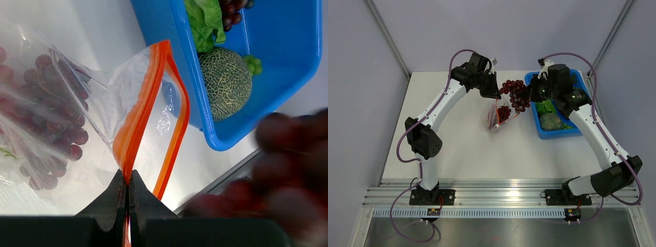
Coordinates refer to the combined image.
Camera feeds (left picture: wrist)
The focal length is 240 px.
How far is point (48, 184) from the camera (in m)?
0.354
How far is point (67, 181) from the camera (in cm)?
37.0
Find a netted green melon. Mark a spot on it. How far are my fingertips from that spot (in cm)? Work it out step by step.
Where the fingertips would meet: pixel (129, 173), depth ≈ 14.9 cm
Netted green melon: pixel (225, 82), depth ≈ 33.9 cm
Ahead = object depth - fingertip depth = 33.9 - 14.9 = 19.0 cm
Right of the fingertips ≈ 13.4 cm
Down from the fingertips ≈ -10.5 cm
Straight-line distance = √(ahead² + right² + down²) = √(19.0² + 13.4² + (-10.5)²) = 25.5 cm
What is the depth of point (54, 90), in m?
0.331
